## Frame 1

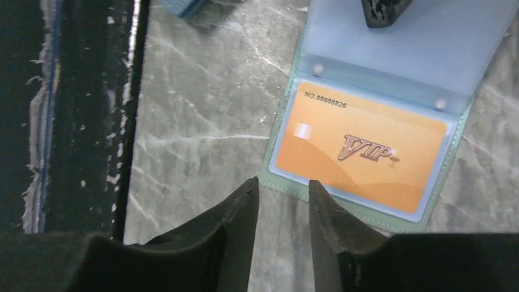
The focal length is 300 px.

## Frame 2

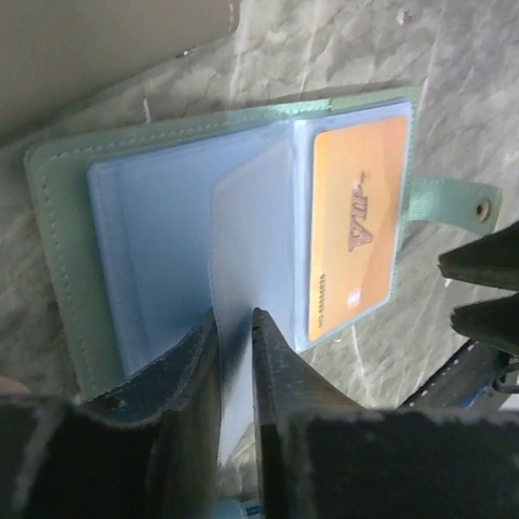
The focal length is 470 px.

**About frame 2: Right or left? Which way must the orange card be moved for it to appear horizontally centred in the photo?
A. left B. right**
A

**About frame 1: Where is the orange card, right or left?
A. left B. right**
B

